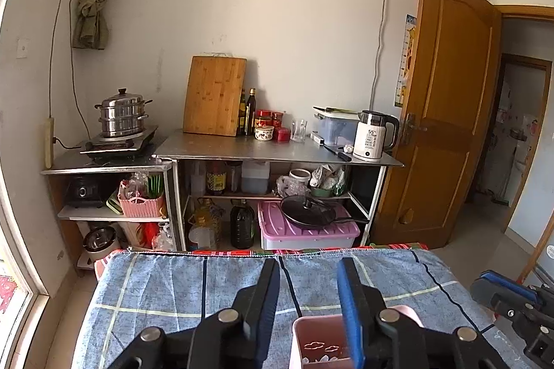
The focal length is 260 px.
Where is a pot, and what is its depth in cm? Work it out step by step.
Location: (307, 212)
Edges: (280, 208), (367, 221)
Apparent size = sqrt((367 - 280)^2 + (221 - 208)^2) = 88 px
True size: about 45.0 cm
Distance = focal length * true size / apparent size = 260 * 45.0 / 88 = 133.0 cm
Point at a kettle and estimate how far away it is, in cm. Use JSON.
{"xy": [370, 133], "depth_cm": 118.2}
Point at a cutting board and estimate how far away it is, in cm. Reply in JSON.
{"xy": [215, 78], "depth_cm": 122.8}
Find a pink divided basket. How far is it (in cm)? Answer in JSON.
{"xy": [316, 336], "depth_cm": 26.3}
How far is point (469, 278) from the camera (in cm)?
158.4
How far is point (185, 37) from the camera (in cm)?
111.4
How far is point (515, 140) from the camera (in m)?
2.878
